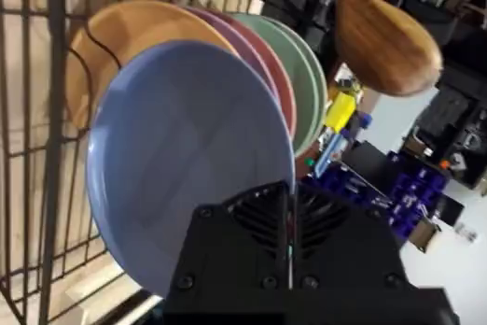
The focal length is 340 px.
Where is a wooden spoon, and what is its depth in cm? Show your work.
Location: (388, 49)
Endpoints: (337, 48), (438, 48)
Size in pixels = 438 - 337 = 101 px
Real size ≈ 6.9 cm
Depth = focal length × real size / size in pixels = 340 × 6.9 / 101 = 23.2 cm
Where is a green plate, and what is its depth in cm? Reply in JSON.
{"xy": [295, 62], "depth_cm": 32.9}
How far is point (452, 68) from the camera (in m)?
3.22
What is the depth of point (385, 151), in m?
4.35
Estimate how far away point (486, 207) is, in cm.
418.5
